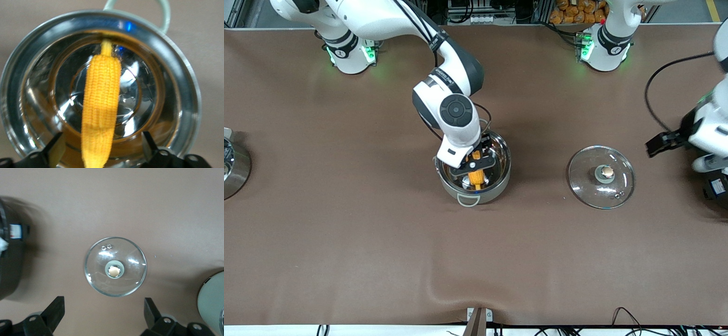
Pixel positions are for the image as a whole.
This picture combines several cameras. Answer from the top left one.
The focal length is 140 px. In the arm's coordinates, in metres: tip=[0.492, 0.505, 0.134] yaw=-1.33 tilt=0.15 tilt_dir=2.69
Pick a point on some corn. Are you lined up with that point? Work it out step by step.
Corn: pixel (101, 108)
Spot straight below the gripper: (106, 123)
Gap right in the picture ~ -0.006 m
Gap up in the picture ~ 0.021 m
Picture right, in the arm's axes = (cos(yaw), sin(yaw)) = (cos(-1.33), sin(-1.33)) = (0.238, -0.971)
Picture up, in the arm's axes = (-sin(yaw), cos(yaw)) = (0.971, 0.238)
Move = gap right * picture right + gap up * picture up = -0.006 * (0.238, -0.971) + 0.021 * (0.971, 0.238) = (0.019, 0.011) m
Target = tip + move = (0.492, 0.505) + (0.019, 0.011) = (0.511, 0.516) m
Length of the move = sqrt(0.019**2 + 0.011**2) = 0.022 m
Lined up (within 0.02 m)? 0.022 >= 0.02, so no
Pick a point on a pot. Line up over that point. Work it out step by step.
Pot: pixel (190, 94)
Spot straight below the gripper: (106, 123)
Gap right in the picture ~ 0.107 m
Gap up in the picture ~ 0.044 m
Picture right, in the arm's axes = (cos(yaw), sin(yaw)) = (cos(-1.33), sin(-1.33)) = (0.238, -0.971)
Picture up, in the arm's axes = (-sin(yaw), cos(yaw)) = (0.971, 0.238)
Move = gap right * picture right + gap up * picture up = 0.107 * (0.238, -0.971) + 0.044 * (0.971, 0.238) = (0.068, -0.093) m
Target = tip + move = (0.492, 0.505) + (0.068, -0.093) = (0.560, 0.412) m
Length of the move = sqrt(0.068**2 + (-0.093)**2) = 0.115 m
Lined up before moving (within 0.02 m)? 0.115 >= 0.02, so no
